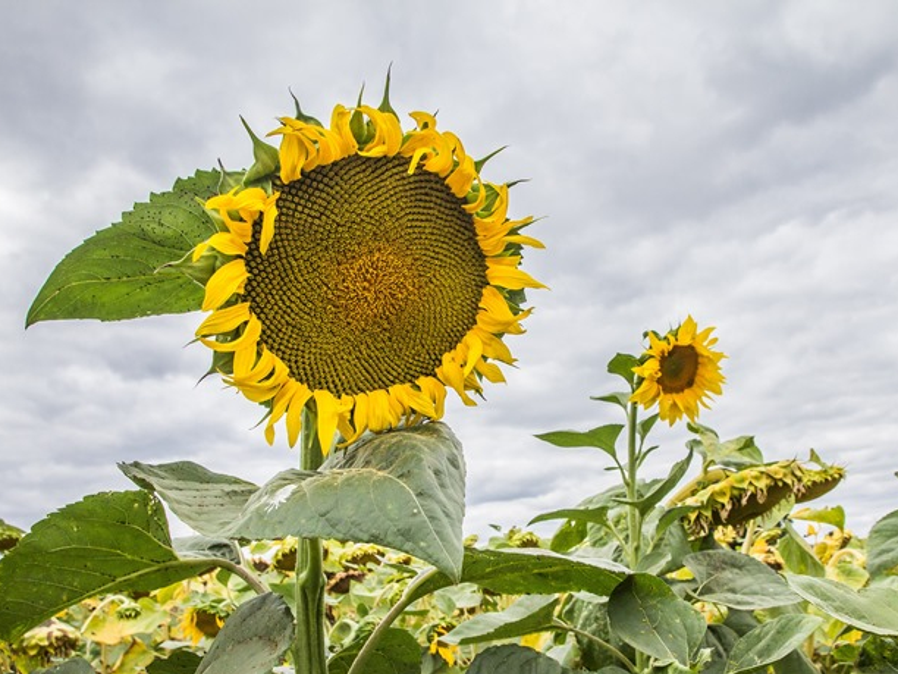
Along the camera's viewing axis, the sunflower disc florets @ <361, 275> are 95 centimetres out.
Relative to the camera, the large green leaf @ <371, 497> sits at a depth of 74 centimetres.
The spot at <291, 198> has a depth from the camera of 91 centimetres.
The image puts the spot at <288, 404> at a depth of 95 centimetres.
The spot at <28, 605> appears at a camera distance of 91 centimetres.
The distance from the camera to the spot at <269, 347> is 93 centimetres.
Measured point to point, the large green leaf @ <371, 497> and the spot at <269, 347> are 25 centimetres apart.
